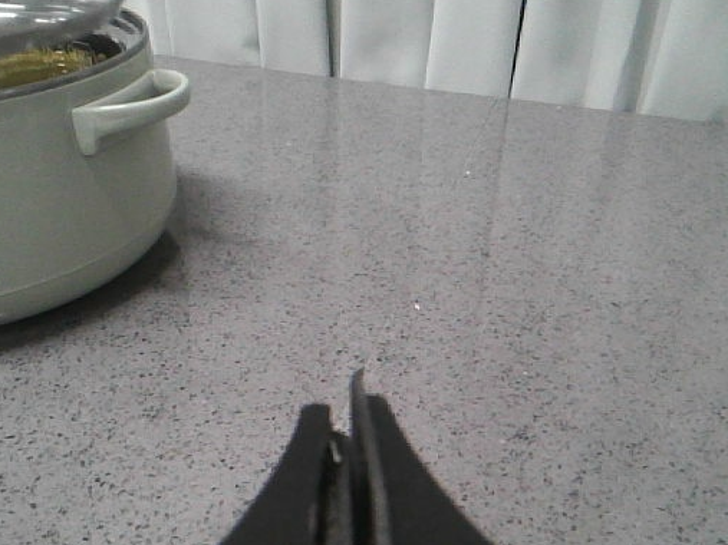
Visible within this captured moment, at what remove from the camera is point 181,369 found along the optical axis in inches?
14.34

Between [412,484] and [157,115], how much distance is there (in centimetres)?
30.2

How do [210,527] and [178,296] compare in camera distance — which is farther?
[178,296]

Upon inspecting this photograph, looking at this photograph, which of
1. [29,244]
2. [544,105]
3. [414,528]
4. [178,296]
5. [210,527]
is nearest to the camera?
[414,528]

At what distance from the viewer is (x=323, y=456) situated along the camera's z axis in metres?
0.09

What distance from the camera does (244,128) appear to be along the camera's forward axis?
0.65 meters

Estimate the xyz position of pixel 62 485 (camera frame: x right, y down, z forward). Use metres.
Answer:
(-0.128, 0.091, 0.299)

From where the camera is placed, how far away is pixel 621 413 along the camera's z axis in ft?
1.16

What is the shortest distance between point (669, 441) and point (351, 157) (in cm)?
35.5

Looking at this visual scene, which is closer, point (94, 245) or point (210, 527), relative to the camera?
point (210, 527)

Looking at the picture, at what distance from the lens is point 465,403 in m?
0.35

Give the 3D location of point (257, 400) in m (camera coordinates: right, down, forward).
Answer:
(-0.052, 0.063, 0.348)

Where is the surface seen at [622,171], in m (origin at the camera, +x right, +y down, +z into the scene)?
(0.214, -0.084, 0.599)

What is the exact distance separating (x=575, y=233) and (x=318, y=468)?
0.45 metres

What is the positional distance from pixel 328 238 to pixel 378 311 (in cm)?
9.1

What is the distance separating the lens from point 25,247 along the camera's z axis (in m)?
0.35

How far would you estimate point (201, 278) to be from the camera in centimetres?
43.6

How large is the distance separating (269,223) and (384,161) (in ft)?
0.47

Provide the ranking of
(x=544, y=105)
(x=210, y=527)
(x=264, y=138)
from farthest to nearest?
(x=544, y=105), (x=264, y=138), (x=210, y=527)

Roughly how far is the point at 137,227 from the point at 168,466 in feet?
0.50

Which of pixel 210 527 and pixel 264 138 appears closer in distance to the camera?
pixel 210 527

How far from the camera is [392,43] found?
0.76m

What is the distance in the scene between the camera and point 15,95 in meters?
0.32
